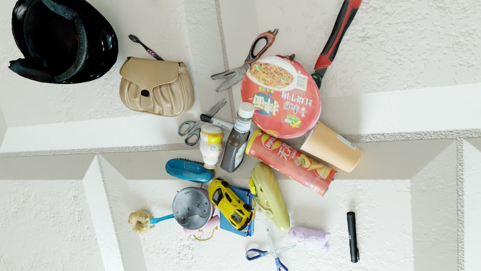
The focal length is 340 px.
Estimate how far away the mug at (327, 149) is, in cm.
78.5
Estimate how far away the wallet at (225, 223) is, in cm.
94.2
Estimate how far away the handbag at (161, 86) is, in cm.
90.8
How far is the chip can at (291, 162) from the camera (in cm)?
83.1
